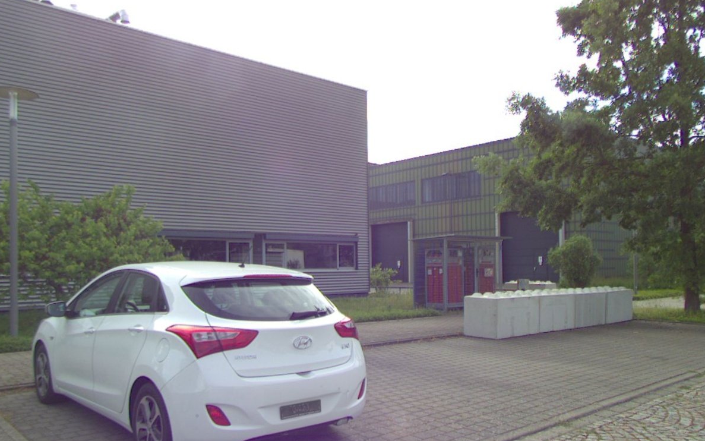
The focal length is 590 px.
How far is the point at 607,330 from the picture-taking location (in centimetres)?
1316

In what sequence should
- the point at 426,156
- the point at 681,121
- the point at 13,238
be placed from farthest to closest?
the point at 426,156 → the point at 681,121 → the point at 13,238

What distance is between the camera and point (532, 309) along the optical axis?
12649 mm

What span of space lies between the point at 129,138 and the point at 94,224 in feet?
24.8

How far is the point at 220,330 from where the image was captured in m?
3.89

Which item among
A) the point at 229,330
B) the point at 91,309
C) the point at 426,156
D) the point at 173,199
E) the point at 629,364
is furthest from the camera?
the point at 426,156

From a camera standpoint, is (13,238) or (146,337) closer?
(146,337)

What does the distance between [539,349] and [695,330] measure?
17.5 feet

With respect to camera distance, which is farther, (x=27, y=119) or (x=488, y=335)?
(x=27, y=119)

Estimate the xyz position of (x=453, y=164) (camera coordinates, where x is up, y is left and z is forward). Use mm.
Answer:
(4087, -7782, 46914)

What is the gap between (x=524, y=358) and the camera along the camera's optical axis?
9125 millimetres

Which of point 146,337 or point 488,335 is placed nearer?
point 146,337

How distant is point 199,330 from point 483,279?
16379mm

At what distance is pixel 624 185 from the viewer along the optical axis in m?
17.9

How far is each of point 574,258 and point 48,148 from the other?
24029 mm

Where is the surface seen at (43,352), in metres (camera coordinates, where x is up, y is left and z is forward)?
(-1.34, 3.26, 5.95)

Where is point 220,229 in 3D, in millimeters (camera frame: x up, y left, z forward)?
(-319, 4519, 19918)

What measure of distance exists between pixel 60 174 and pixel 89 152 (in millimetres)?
1086

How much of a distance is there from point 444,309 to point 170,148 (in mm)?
9992

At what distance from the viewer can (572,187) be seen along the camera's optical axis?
54.9 feet

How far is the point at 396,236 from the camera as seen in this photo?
5116cm

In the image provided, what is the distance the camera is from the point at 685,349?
34.0ft

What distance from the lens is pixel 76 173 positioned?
16.9 meters
